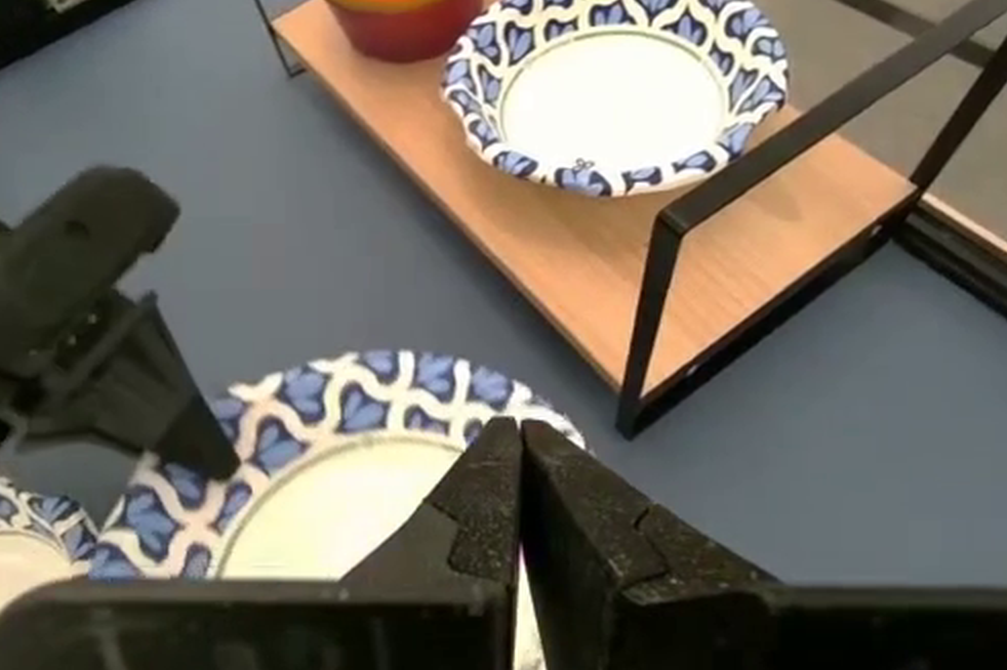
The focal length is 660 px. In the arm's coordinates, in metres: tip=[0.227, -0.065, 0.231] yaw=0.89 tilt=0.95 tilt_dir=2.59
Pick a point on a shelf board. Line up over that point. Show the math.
Shelf board: at (560, 238)
Where the gripper would land: (569, 649)
Gap right in the image ≈ 0.015 m
Gap up in the image ≈ 0.214 m
Image right, in the arm's axes = (cos(yaw), sin(yaw)) = (cos(0.89), sin(0.89)) = (0.629, 0.777)
Image up, in the arm's axes = (-sin(yaw), cos(yaw)) = (-0.777, 0.629)
Move = gap right * image right + gap up * image up = 0.015 * (0.629, 0.777) + 0.214 * (-0.777, 0.629) = (-0.157, 0.146) m
New position = tip + move = (0.227, -0.065) + (-0.157, 0.146) = (0.070, 0.081) m
Distance to move = sqrt((-0.157)^2 + 0.146^2) = 0.214 m
Lined up already (within 0.02 m)? 0.214 >= 0.02, so no
